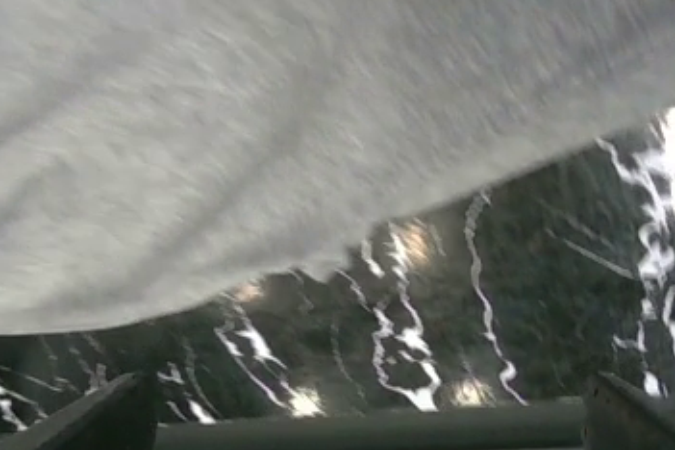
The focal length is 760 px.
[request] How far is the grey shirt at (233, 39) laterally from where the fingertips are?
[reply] left 4.0 centimetres
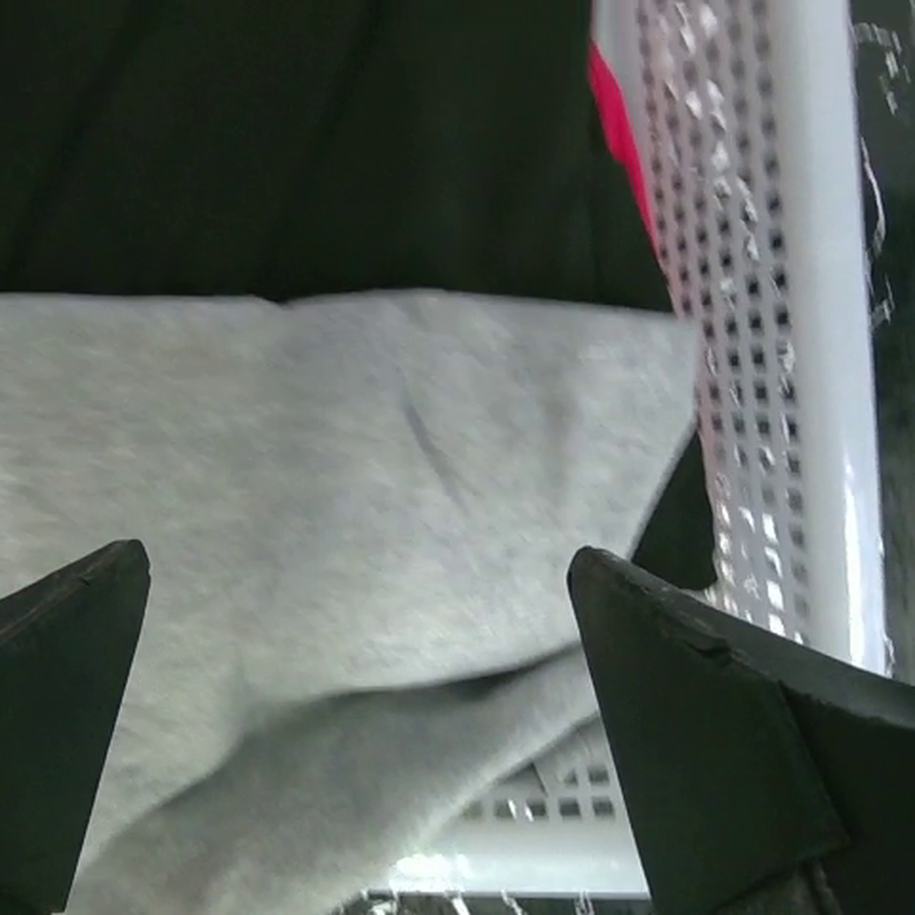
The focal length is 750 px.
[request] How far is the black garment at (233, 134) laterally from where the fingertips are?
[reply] left 3.5 centimetres
